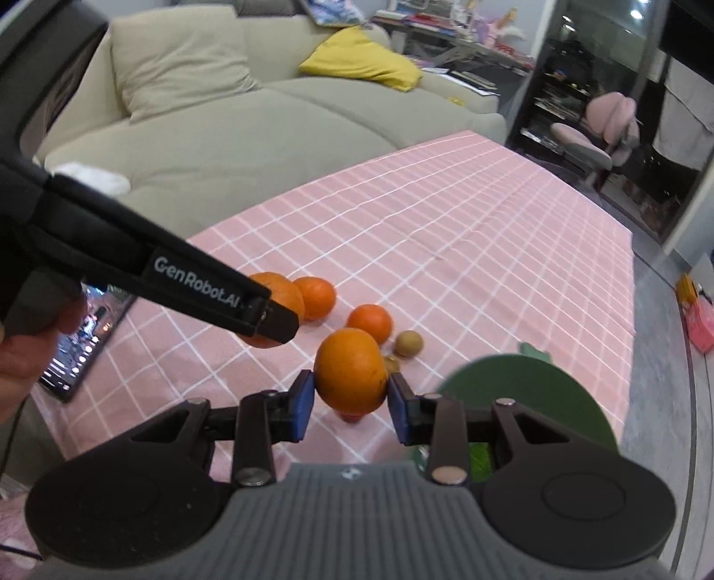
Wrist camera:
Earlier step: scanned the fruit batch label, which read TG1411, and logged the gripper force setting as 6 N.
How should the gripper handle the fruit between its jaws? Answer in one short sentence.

Hold it gently but firmly so it doesn't get squashed or slip out.

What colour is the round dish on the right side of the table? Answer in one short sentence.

The round dish is dark green.

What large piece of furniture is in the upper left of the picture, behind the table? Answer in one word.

Sofa

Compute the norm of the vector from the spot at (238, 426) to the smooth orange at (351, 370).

about 2.2 in

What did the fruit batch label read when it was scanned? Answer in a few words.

It read TG1411.

